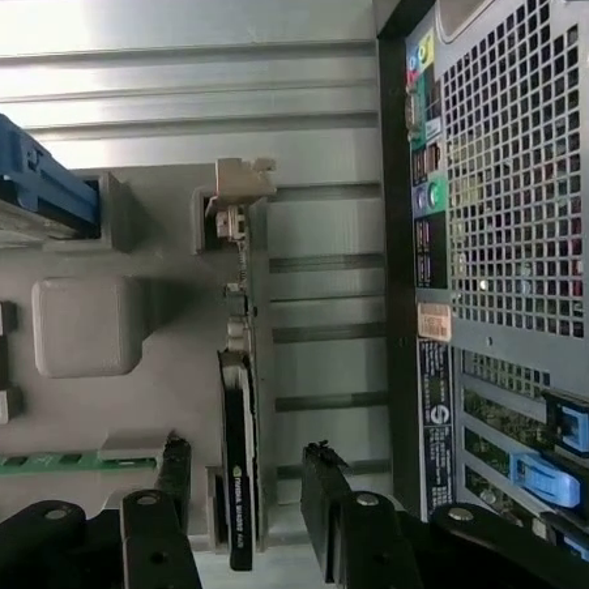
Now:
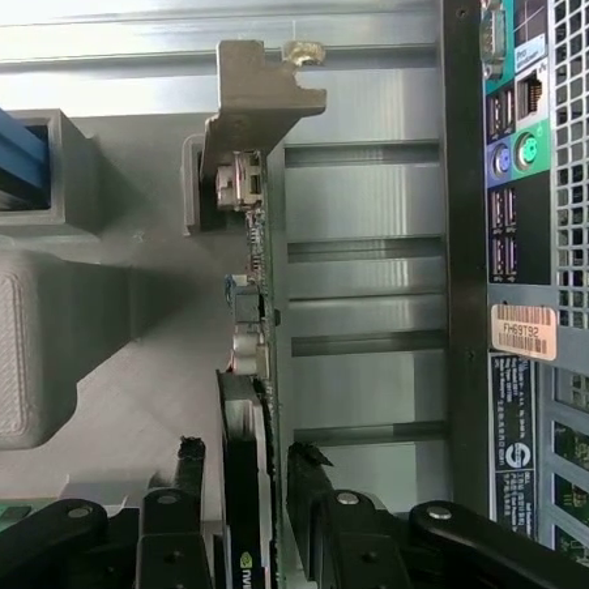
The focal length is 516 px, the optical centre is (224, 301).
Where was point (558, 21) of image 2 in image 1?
[447, 110]
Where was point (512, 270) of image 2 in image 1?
[428, 279]
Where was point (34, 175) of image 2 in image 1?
[90, 215]
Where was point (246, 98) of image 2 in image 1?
[232, 189]
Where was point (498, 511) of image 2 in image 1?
[425, 456]
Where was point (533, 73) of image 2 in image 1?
[435, 142]
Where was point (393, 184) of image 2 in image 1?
[348, 214]
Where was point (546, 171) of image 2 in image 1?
[443, 211]
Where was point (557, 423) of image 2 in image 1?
[465, 390]
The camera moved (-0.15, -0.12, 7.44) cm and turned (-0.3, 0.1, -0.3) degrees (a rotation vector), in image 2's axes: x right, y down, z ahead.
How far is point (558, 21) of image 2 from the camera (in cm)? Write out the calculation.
Match in image 1: (447, 110)
Lens distortion: small
With the camera's turn undone = (447, 110) rotated by (0.3, -0.1, 0.3) degrees = (447, 108)
Parallax in x = 447 - 558 = -111 px
Pixels from centre = 447 - 224 = 223 px
Depth = (focal length · move right - pixels from centre · move ahead) / parallax = (516 · (-0.15) - 223 · 7.44) / (-111) = (-77.4 - 1659.12) / (-111) = -1736.52 / (-111) = 15.6 cm
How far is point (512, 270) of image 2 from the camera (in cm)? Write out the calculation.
Match in image 1: (428, 279)
Lens distortion: small
With the camera's turn undone = (428, 279) rotated by (0.3, -0.1, 0.3) degrees = (427, 277)
Parallax in x = 427 - 512 = -85 px
Pixels from centre = 427 - 224 = 203 px
Depth = (focal length · move right - pixels from centre · move ahead) / parallax = (516 · (-0.15) - 203 · 7.44) / (-85) = (-77.4 - 1510.32) / (-85) = -1587.72 / (-85) = 18.7 cm
